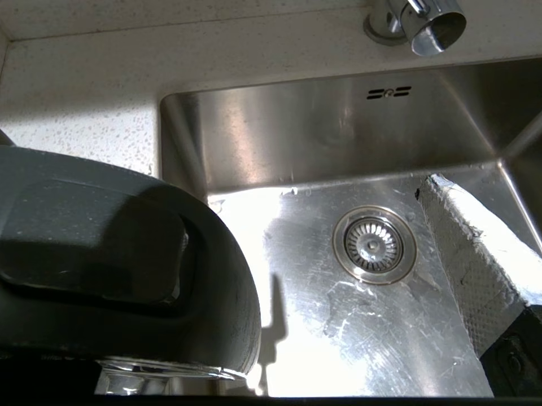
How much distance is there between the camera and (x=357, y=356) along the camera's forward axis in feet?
1.53

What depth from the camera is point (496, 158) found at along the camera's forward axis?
55.7cm

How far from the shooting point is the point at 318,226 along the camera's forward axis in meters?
0.53

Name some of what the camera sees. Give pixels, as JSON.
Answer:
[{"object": "electric kettle", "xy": [56, 253]}]

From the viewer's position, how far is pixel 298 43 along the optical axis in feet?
1.19

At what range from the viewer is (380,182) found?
56.3 cm

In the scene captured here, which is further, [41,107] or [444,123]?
[444,123]

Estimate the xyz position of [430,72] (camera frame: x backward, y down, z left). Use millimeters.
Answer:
(-376, -131, -159)

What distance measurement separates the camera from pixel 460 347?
475mm

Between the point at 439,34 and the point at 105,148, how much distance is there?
12.23 inches

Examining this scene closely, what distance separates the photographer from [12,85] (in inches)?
13.83

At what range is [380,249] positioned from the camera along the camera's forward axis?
524 millimetres

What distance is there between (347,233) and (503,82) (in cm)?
25.6

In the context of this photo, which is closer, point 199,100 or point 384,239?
point 199,100

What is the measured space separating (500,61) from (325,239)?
0.945 ft

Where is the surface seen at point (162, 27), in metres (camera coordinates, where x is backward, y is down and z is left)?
(-0.363, -0.177, 0.110)

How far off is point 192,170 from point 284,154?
4.80 inches
